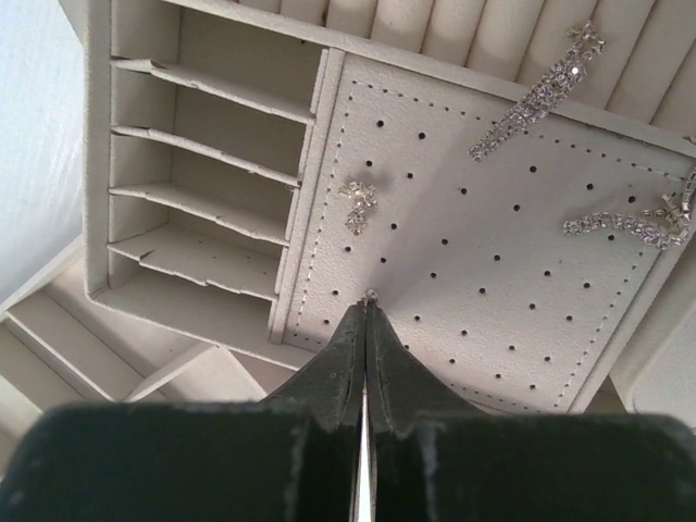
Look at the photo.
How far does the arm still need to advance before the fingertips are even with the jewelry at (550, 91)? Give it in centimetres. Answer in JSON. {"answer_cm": 2.6}
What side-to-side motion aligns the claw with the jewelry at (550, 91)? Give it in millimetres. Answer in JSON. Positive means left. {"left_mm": -47}
